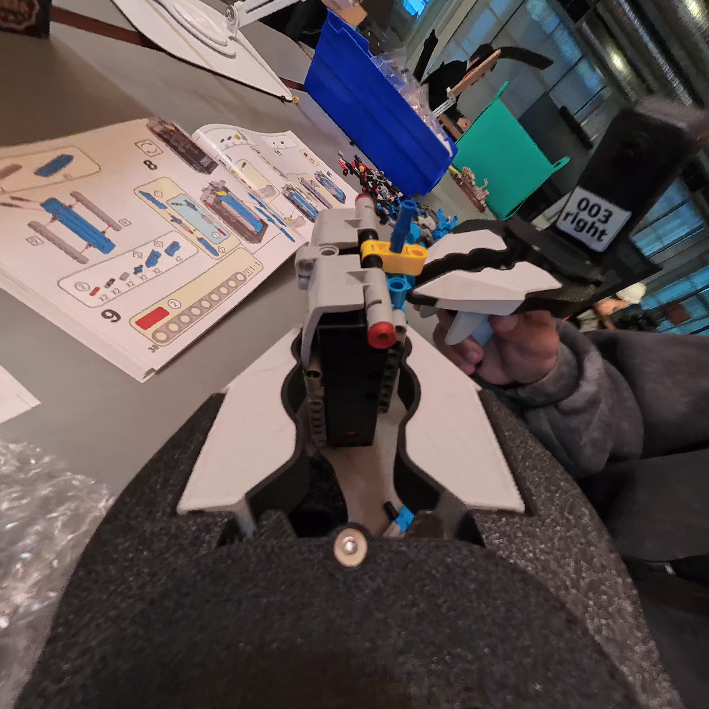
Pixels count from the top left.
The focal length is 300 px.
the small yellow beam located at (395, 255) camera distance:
10.1 centimetres
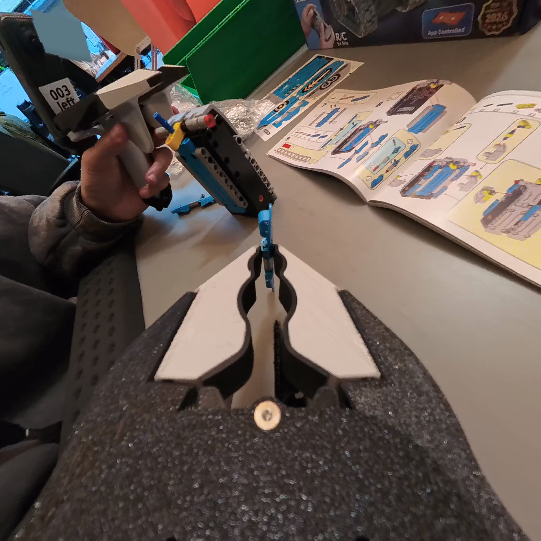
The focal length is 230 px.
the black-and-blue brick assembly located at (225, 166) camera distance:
20.3 centimetres
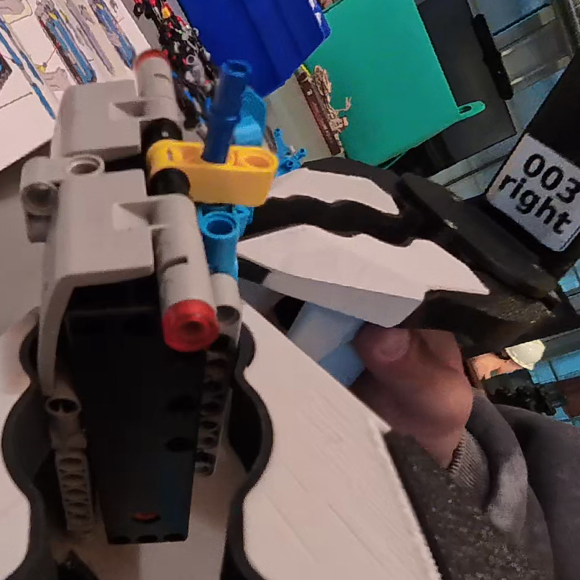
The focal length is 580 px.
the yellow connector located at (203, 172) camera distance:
10.4 centimetres
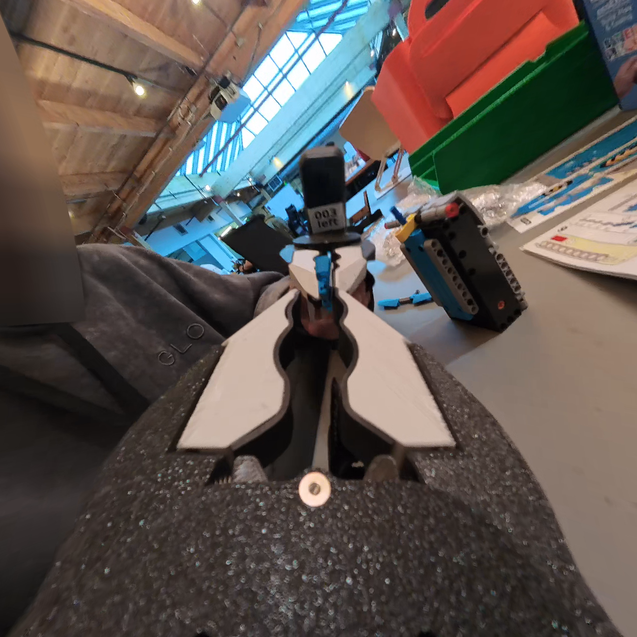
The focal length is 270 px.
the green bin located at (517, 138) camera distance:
39.0 centimetres
